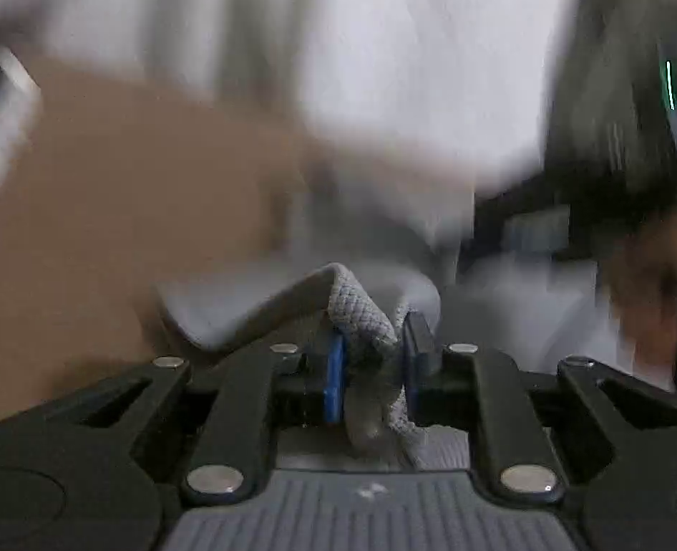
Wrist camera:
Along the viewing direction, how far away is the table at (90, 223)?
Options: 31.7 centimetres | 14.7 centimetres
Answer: 31.7 centimetres
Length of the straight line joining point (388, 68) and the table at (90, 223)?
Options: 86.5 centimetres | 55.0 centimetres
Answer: 55.0 centimetres
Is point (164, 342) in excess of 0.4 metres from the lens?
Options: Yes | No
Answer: No
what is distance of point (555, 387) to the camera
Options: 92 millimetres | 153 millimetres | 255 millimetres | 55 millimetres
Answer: 92 millimetres
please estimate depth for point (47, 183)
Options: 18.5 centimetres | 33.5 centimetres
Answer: 33.5 centimetres
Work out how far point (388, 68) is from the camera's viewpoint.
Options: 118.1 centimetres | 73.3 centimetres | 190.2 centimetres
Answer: 73.3 centimetres
